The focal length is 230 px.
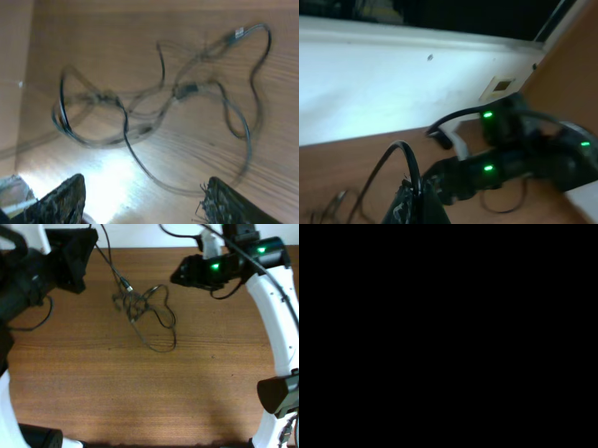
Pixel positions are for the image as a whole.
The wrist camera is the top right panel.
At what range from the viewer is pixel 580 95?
3.070ft

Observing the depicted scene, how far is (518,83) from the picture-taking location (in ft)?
3.47

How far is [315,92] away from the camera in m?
0.55

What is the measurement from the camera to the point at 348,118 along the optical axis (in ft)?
2.24

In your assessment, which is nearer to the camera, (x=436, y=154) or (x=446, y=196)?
(x=446, y=196)

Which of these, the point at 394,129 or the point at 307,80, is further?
the point at 394,129

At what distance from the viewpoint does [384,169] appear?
729 millimetres

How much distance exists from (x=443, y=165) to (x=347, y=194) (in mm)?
409

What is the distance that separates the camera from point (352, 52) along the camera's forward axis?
53.2 cm

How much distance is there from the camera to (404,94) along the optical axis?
29.18 inches

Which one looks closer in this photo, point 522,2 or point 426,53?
point 426,53

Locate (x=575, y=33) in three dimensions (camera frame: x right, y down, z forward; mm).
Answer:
(473, -296, 933)

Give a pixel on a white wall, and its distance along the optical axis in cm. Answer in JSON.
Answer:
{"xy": [335, 91], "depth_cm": 58.7}

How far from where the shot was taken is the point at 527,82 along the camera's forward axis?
1.08 metres

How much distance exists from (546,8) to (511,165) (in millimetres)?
779

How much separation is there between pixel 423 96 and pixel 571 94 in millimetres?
584

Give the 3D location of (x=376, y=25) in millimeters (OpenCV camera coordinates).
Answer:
(-183, -217, 573)

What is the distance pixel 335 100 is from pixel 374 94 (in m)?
0.11
